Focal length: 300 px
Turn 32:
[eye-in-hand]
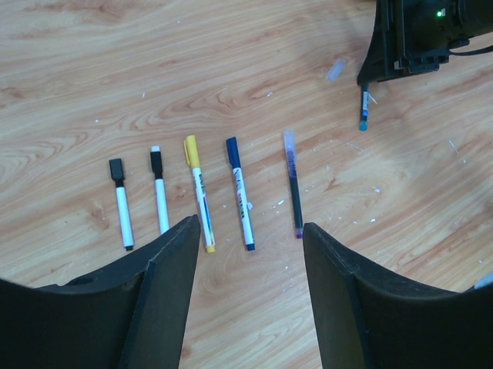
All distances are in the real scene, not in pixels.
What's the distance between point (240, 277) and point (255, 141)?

0.171 metres

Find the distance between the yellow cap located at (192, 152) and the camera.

0.359 metres

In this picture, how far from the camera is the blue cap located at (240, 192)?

0.358 metres

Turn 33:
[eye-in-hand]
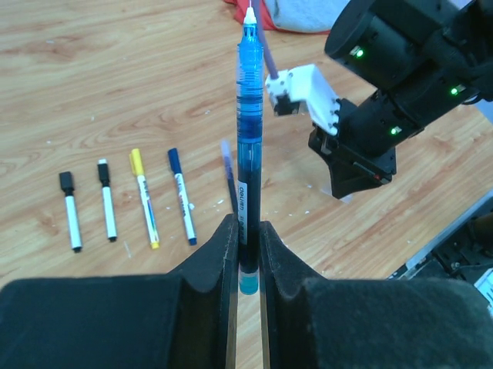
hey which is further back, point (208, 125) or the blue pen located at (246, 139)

Point (208, 125)

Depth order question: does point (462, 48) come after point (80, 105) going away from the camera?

No

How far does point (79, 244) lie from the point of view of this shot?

0.347 metres

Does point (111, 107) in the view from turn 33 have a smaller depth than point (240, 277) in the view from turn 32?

No

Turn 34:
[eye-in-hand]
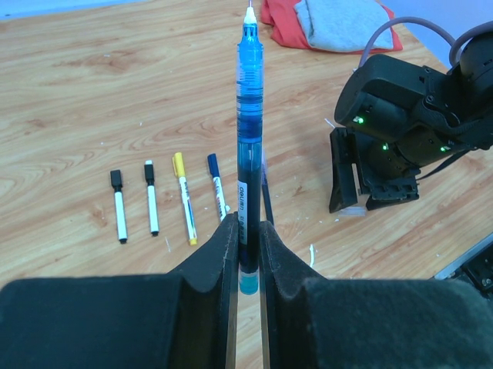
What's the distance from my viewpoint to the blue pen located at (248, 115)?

0.109 metres

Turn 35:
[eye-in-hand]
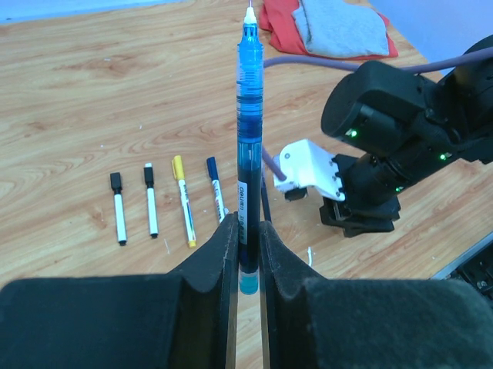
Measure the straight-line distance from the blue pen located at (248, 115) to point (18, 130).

0.469 metres

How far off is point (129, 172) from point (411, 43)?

0.772 metres

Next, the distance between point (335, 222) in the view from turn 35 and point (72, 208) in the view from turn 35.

0.334 metres

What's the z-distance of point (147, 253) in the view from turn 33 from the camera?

0.366 metres

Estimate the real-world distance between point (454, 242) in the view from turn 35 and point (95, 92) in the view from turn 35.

0.632 metres

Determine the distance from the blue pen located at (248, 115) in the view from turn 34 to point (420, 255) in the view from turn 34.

0.442 metres

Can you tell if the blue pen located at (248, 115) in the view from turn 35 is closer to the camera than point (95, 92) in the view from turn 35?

Yes

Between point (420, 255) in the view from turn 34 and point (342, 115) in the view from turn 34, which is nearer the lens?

Point (342, 115) in the view from turn 34

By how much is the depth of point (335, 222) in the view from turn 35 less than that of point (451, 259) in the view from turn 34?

0.125 metres

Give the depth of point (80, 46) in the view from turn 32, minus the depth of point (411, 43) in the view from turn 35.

-0.398 metres

